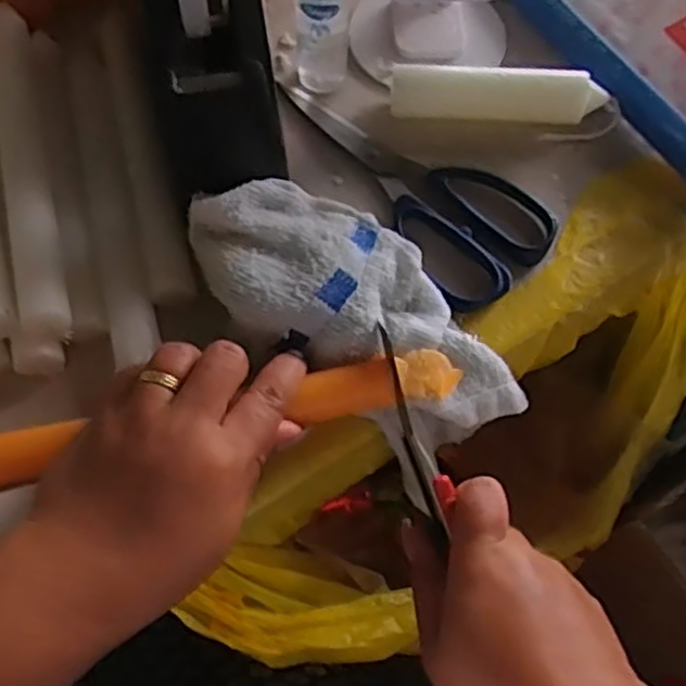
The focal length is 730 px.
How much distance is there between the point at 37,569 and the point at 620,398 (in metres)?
0.338

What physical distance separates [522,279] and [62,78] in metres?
0.274

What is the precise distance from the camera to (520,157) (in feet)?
1.357

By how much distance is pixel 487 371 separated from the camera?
35.3 cm

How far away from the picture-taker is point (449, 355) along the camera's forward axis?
34.8cm

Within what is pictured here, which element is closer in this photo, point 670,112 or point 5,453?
point 5,453

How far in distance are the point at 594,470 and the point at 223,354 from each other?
0.841 feet

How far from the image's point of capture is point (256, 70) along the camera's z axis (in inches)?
11.97

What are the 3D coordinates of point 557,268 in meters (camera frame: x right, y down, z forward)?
(0.113, -0.039, 0.381)

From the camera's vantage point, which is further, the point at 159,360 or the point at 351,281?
the point at 351,281

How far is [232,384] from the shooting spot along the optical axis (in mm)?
299

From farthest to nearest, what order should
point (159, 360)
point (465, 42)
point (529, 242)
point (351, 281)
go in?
point (465, 42)
point (529, 242)
point (351, 281)
point (159, 360)

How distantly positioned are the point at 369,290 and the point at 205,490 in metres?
0.123

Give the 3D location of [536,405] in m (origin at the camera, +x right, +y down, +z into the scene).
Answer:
(0.133, 0.043, 0.497)

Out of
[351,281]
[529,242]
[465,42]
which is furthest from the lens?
[465,42]

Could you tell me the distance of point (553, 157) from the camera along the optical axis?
1.355 feet

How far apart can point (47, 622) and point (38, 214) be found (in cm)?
19.3

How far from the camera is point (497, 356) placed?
1.164 ft

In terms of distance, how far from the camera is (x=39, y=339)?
0.332 m

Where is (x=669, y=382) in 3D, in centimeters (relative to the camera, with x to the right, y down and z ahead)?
(19.2, 2.3, 42.7)

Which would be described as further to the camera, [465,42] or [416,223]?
[465,42]

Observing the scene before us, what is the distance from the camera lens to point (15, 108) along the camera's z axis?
0.378m

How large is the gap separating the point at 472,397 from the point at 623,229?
0.430 ft
